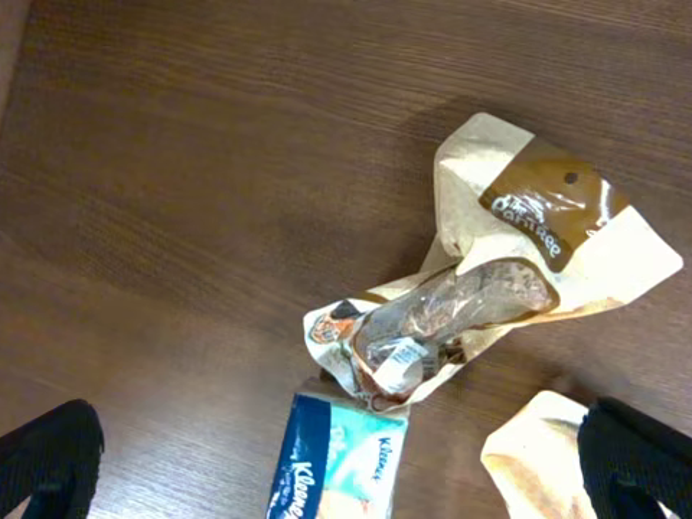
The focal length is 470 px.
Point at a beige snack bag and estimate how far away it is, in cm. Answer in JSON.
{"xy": [557, 251], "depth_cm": 29.0}
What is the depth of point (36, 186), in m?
0.397
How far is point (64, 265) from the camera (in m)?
0.390
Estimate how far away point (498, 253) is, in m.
0.273
